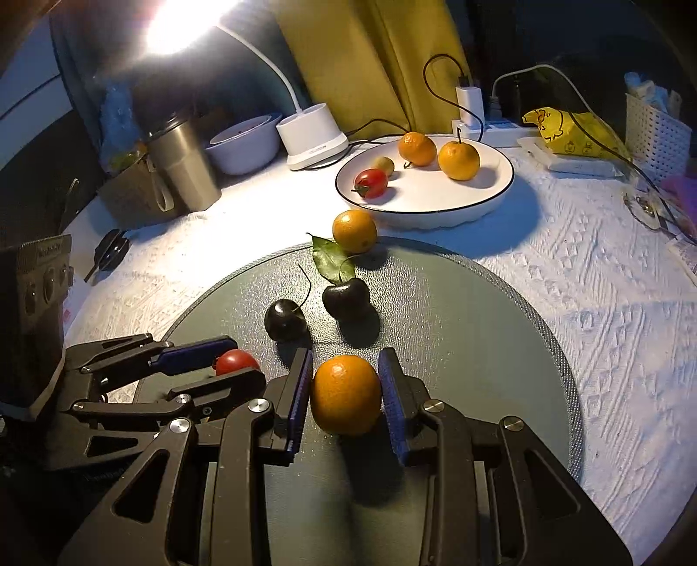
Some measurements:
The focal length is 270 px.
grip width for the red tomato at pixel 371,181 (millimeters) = 33
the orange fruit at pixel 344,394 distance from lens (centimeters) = 9.8
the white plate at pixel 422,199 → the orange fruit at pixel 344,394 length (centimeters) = 19.8
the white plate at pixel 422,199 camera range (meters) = 0.236
